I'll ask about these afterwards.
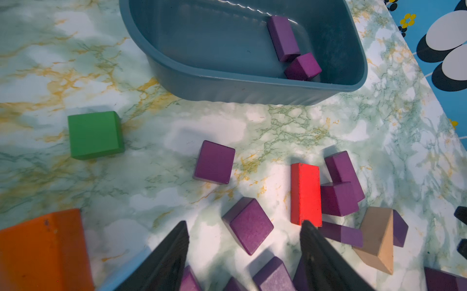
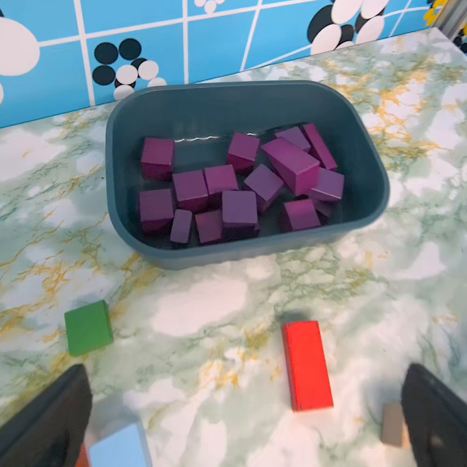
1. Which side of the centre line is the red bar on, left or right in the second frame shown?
Right.
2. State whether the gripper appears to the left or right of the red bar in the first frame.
Left.
